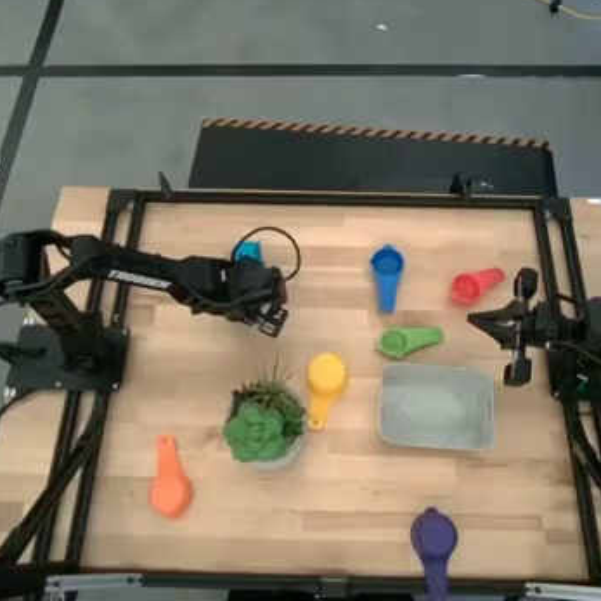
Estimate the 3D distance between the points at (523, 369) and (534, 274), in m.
0.157
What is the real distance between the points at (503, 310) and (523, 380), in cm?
11.4
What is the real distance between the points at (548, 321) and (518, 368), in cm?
8.5
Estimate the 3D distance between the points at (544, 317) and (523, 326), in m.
0.063
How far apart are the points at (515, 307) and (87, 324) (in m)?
0.692
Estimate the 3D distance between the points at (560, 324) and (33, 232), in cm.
76.7
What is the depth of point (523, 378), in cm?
83.3
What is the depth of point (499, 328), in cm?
87.3
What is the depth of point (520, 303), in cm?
87.8
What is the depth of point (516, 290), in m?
0.933
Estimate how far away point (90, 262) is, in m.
0.696
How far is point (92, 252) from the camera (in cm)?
70.4
